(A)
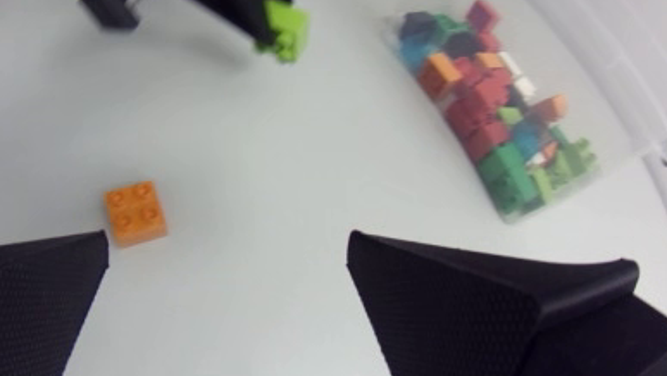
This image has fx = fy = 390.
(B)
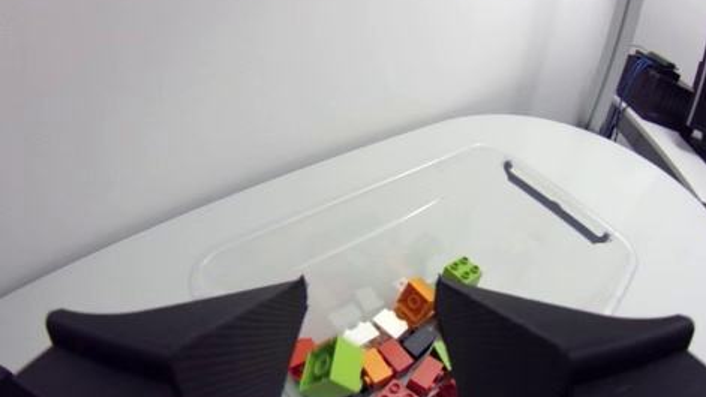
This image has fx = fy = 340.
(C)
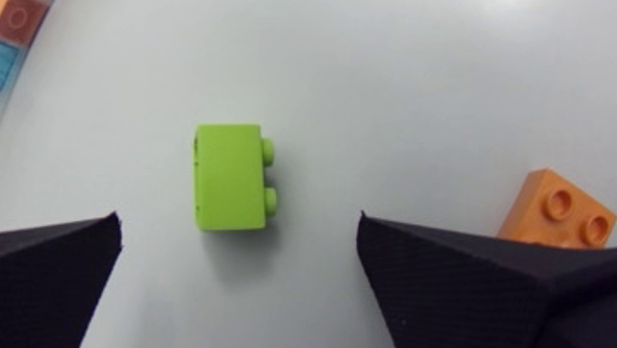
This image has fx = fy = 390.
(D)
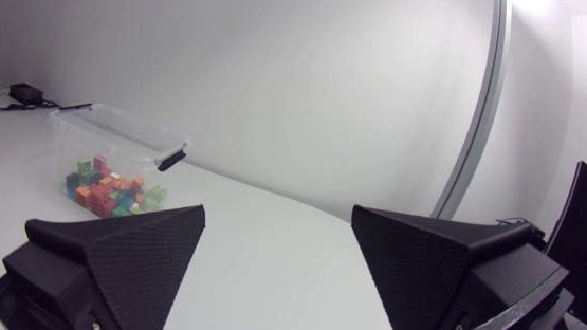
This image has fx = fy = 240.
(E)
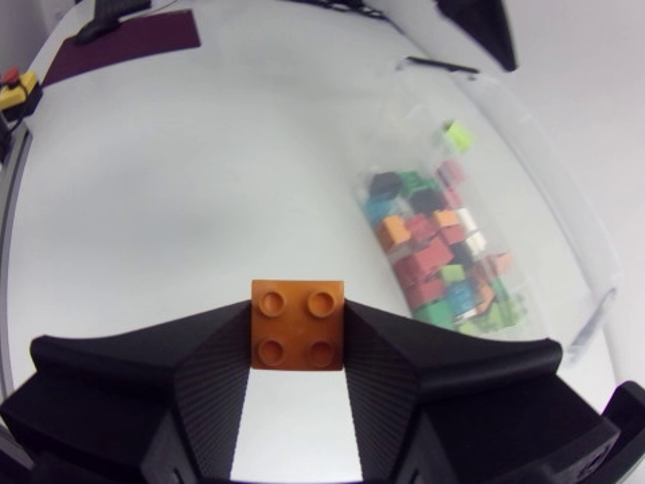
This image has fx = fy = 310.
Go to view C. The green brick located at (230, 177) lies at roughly 11 centimetres from the camera.
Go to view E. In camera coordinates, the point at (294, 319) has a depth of 10 centimetres.
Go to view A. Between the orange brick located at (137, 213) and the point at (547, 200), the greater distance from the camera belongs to the point at (547, 200).
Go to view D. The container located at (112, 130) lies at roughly 45 centimetres from the camera.
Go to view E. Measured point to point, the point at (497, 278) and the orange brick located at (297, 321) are 16 centimetres apart.
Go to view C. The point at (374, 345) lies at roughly 13 centimetres from the camera.
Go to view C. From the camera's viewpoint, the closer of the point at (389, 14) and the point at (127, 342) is the point at (389, 14).
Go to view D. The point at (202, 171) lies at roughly 75 centimetres from the camera.
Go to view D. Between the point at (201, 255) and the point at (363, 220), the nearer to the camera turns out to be the point at (363, 220).
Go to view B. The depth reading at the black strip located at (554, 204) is 26 centimetres.
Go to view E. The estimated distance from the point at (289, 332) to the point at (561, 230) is 62 centimetres.
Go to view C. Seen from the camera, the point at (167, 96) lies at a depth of 16 centimetres.
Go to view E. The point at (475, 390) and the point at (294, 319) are 6 centimetres apart.
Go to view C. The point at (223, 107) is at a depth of 15 centimetres.
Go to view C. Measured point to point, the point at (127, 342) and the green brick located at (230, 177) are 11 centimetres apart.
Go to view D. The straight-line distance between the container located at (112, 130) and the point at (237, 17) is 50 centimetres.
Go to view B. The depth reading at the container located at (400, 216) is 27 centimetres.
